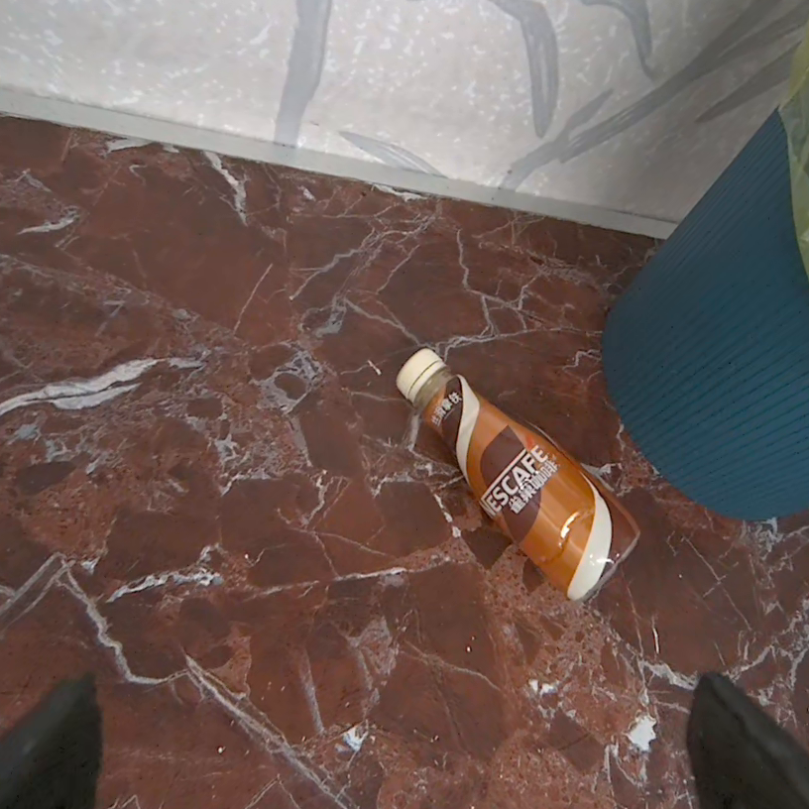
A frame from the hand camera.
Operator: Would it be wrong to say the brown bottle at pixel (572,529) is in the left half of the picture?
Robot: Yes
Operator: Before grasping, the arm should get the brown bottle at pixel (572,529) into the image centre. Should the camera yaw right or left?
Robot: Right
